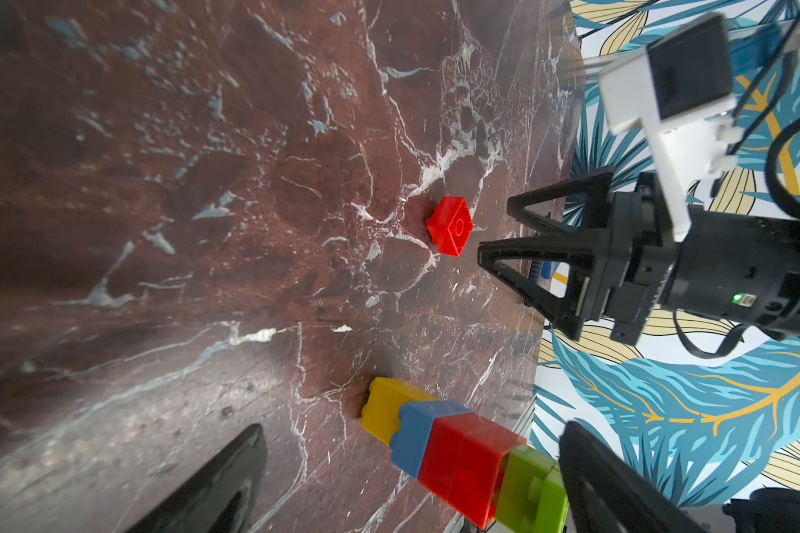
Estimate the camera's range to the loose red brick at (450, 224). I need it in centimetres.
22.8 centimetres
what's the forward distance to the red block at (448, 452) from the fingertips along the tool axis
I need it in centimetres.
3.6 centimetres
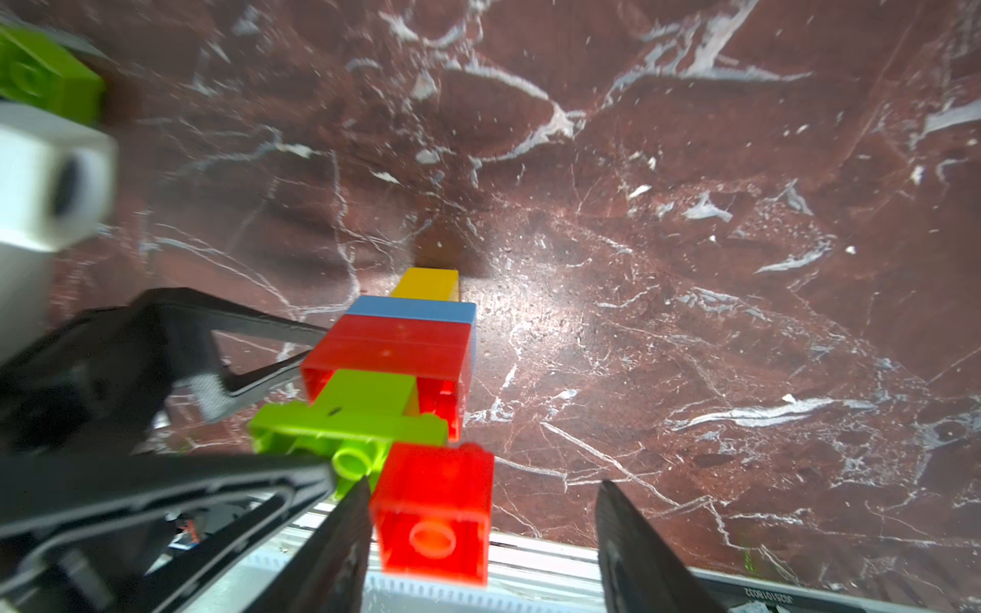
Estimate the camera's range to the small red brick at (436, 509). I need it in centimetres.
9.2 centimetres
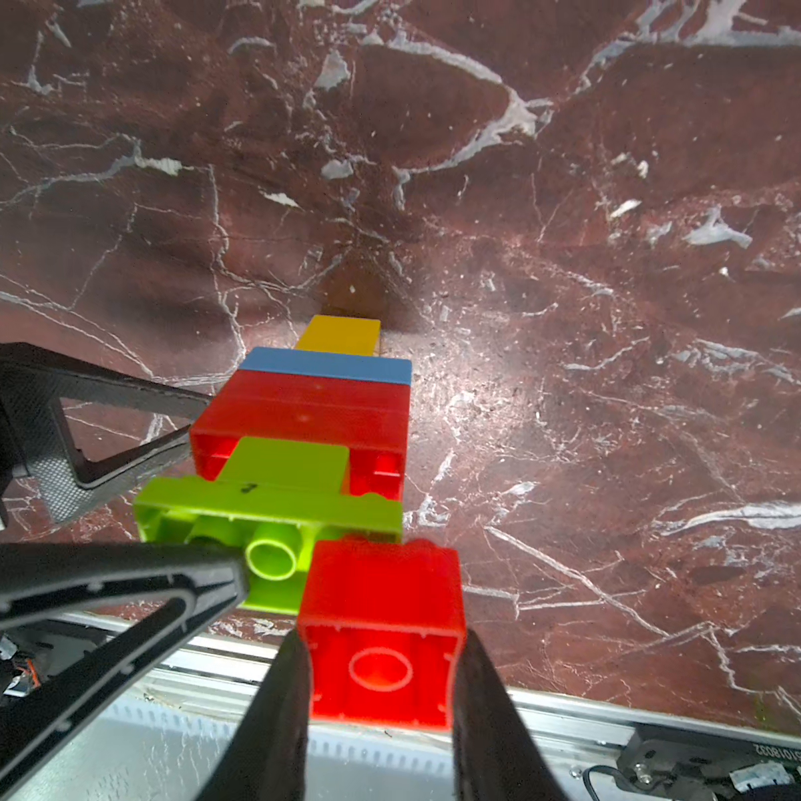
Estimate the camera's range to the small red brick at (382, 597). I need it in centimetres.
9.0 centimetres
